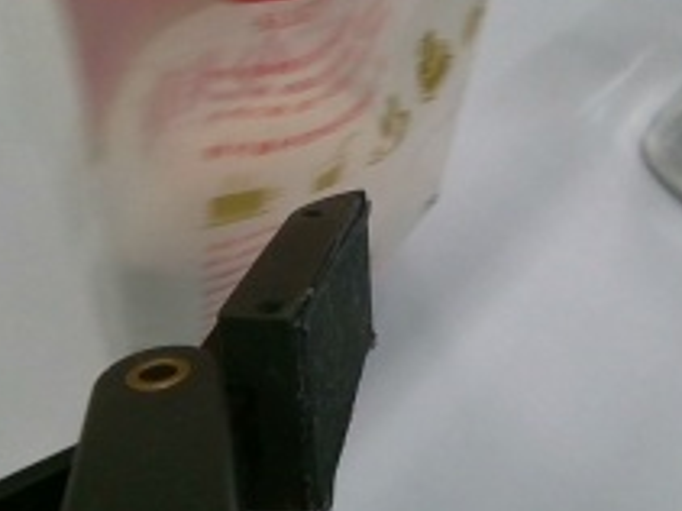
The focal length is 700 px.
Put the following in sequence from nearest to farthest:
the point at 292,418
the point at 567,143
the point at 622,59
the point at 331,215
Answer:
the point at 292,418
the point at 331,215
the point at 567,143
the point at 622,59

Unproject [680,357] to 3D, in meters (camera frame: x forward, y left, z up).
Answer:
(0.267, -0.138, -0.042)

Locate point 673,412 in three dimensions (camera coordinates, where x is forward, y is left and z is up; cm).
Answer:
(25.5, -12.9, -6.1)

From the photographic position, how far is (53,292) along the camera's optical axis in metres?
0.24

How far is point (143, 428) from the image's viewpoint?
0.224ft

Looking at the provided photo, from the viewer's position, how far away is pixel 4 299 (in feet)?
0.78

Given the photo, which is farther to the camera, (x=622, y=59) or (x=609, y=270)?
(x=622, y=59)

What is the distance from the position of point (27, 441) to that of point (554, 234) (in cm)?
19.8

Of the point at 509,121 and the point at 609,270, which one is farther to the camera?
the point at 509,121

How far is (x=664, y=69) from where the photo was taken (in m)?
0.35

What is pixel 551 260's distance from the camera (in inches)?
11.02

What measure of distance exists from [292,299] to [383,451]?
0.541ft

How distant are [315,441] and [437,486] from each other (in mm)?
163

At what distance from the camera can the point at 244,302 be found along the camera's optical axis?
8.0 centimetres

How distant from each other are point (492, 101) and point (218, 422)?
0.902 ft

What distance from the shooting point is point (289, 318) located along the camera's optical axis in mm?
76

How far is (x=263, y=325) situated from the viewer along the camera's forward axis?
7.6 cm
